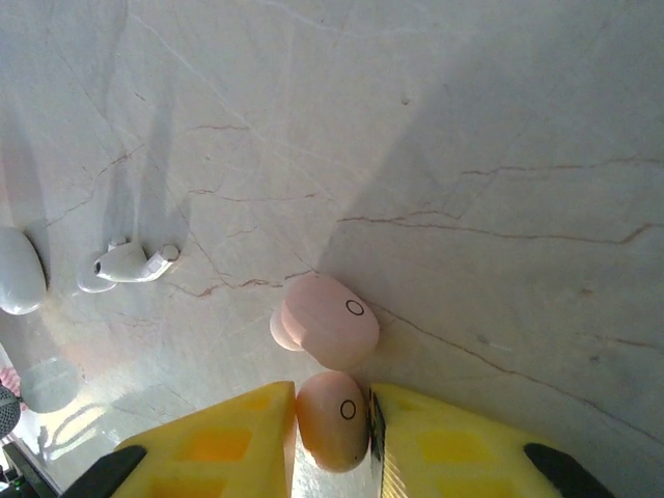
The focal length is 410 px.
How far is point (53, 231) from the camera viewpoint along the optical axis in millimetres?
198

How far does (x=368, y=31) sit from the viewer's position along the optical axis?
71mm

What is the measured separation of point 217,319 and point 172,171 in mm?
46

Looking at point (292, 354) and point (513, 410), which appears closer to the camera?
point (513, 410)

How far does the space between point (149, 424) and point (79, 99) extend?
0.466ft

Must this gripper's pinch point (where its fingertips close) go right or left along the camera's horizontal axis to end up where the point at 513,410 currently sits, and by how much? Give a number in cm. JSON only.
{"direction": "right", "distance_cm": 3.2}

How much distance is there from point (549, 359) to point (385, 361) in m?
0.033

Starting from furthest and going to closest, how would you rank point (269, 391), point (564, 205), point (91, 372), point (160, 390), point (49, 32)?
1. point (91, 372)
2. point (160, 390)
3. point (49, 32)
4. point (269, 391)
5. point (564, 205)

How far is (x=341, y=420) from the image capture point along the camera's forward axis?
3.37 inches

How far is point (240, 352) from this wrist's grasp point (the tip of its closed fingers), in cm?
4.1

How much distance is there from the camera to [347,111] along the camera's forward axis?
0.255 ft

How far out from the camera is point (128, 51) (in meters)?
0.117

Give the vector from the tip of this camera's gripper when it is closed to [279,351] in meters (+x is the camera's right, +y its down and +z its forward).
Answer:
(-0.014, -0.008, 0.018)

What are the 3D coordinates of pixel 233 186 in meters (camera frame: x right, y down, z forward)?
(-0.024, -0.016, 0.104)

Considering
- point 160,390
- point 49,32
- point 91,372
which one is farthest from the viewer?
point 91,372

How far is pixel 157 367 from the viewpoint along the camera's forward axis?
0.541ft

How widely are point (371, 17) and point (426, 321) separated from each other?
5.6cm

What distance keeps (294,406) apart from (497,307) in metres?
0.046

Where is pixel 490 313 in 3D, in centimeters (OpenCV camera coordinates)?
(2.8, 1.1, 7.1)

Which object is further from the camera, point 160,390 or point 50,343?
point 50,343

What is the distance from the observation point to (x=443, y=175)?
0.069m

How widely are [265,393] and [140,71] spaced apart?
0.097m

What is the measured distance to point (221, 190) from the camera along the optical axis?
108mm

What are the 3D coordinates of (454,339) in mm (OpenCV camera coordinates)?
(24, 17, 77)

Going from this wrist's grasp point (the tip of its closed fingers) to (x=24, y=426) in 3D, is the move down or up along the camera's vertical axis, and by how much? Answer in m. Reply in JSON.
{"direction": "down", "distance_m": 0.142}

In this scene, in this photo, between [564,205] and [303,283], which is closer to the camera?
[564,205]

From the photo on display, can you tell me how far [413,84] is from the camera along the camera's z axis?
0.068 meters
